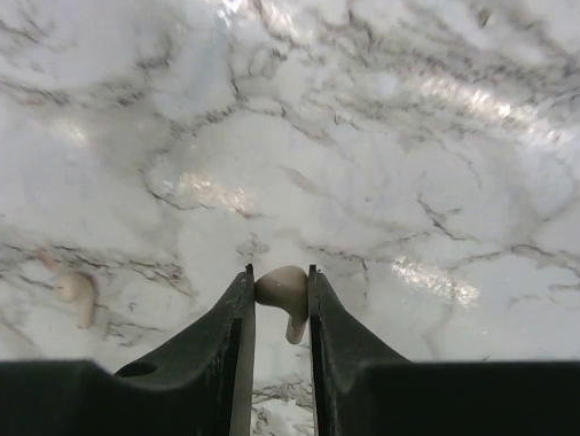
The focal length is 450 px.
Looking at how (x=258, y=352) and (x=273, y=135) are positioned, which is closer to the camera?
(x=258, y=352)

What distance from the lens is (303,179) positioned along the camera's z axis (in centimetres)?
20.5

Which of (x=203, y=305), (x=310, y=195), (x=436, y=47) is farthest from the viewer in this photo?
(x=203, y=305)

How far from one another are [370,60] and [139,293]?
0.514 ft

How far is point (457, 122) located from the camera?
0.19m

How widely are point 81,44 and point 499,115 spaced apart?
18.3 centimetres

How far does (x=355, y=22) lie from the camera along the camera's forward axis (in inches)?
7.28

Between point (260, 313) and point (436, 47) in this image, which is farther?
point (436, 47)

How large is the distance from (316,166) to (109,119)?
97 mm

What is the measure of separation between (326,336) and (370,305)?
0.13m

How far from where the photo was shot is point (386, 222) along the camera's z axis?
0.21m

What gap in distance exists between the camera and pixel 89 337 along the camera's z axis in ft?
0.78

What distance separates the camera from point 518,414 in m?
0.03

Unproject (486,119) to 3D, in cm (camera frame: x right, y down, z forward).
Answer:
(8.4, -4.2, 19.0)

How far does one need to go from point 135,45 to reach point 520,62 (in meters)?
0.16

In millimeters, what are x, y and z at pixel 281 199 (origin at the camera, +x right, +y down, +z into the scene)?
(-4, -9, 208)

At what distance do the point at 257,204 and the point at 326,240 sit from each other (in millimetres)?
36

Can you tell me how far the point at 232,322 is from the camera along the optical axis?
0.329 ft

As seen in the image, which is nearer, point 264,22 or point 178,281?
point 264,22

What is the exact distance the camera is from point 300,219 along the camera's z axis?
0.21m

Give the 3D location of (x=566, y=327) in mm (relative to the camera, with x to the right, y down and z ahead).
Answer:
(133, 53, 211)

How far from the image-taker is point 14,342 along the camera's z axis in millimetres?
244

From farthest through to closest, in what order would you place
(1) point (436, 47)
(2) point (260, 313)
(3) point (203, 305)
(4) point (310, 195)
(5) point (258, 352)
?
(3) point (203, 305) > (4) point (310, 195) > (1) point (436, 47) > (2) point (260, 313) > (5) point (258, 352)
